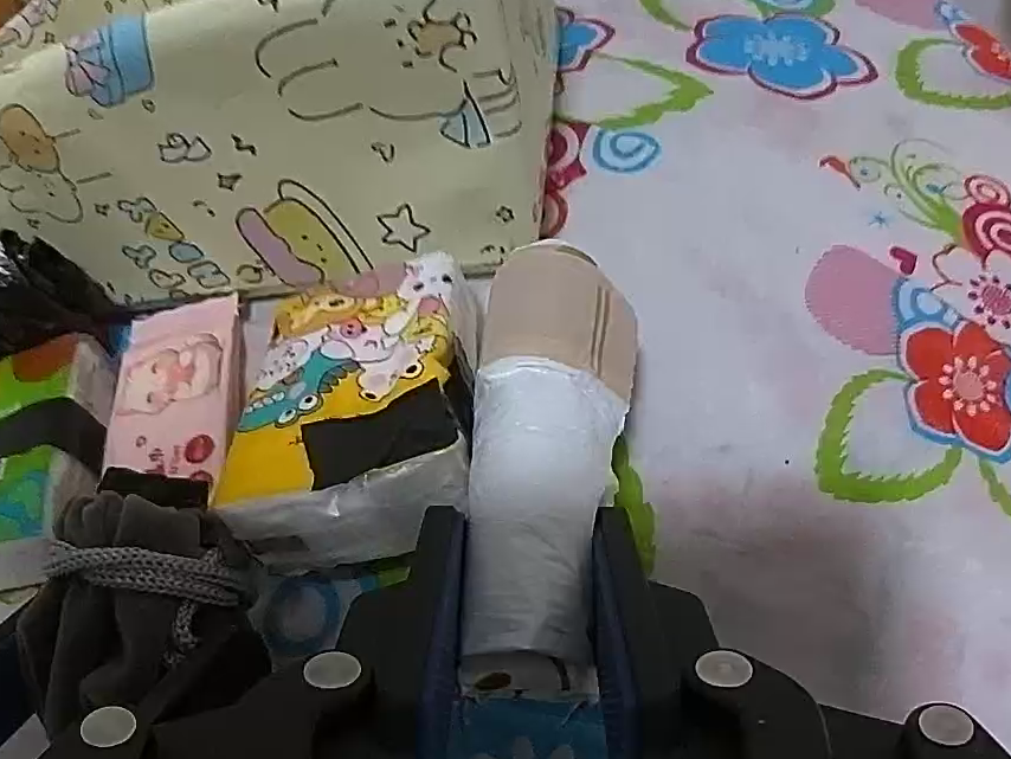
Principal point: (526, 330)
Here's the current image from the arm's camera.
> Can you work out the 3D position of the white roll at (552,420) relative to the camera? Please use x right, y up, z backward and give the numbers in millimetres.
(5, -13, -130)
